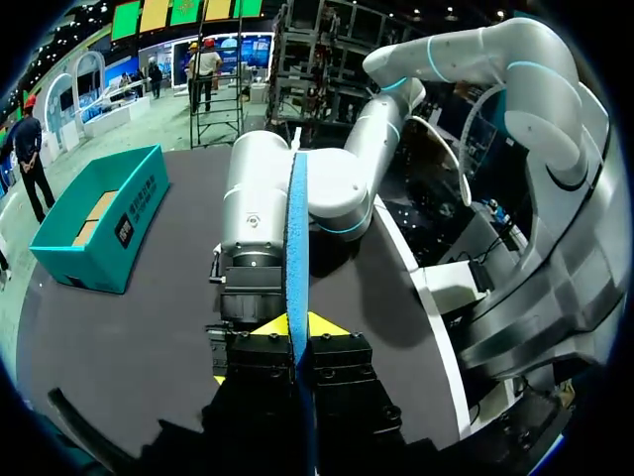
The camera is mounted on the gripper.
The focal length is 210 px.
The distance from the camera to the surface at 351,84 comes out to 1.69 meters.
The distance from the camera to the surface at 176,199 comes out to 0.48 meters.
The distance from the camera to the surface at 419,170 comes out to 2.75 meters.
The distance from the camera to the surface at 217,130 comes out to 2.74 meters.
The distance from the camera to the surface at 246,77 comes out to 4.22 meters.
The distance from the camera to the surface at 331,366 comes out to 0.07 meters.
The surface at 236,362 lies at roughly 0.07 meters from the camera.
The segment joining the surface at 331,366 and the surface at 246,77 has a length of 6.24 meters.
